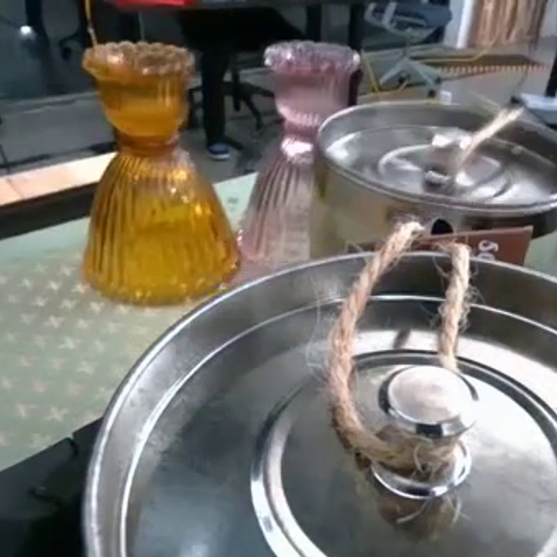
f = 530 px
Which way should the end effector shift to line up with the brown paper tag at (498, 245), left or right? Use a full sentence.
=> Relative to the gripper, the brown paper tag at (498, 245) is on the right.
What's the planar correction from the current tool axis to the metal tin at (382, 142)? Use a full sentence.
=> To line the gripper up with the metal tin at (382, 142) in its own frame, it should move 0.2 centimeters to the left and 4.3 centimeters up.
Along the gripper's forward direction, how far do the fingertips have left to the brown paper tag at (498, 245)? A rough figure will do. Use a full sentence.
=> For the fingertips to be even with the brown paper tag at (498, 245), the arm must advance 1 inch.
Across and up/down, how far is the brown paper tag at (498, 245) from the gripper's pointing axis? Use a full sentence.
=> To line the gripper up with the brown paper tag at (498, 245) in its own frame, it should move 2.3 centimeters to the right and 2.4 centimeters up.
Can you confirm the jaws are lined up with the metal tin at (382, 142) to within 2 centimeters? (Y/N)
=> N.
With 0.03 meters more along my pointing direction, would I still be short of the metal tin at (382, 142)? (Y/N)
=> Y.
